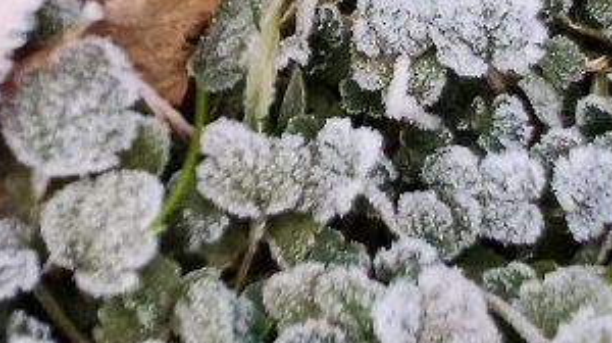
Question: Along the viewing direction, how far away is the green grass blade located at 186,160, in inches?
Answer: Approx. 7 inches.

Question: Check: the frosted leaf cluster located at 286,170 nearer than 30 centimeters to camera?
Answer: Yes.

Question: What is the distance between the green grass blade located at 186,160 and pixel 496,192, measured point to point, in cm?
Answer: Approx. 4 centimeters.

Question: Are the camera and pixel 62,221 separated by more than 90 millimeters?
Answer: Yes.

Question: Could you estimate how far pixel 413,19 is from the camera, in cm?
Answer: Approx. 19 centimeters.

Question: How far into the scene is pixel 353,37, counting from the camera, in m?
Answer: Approx. 0.19 meters.

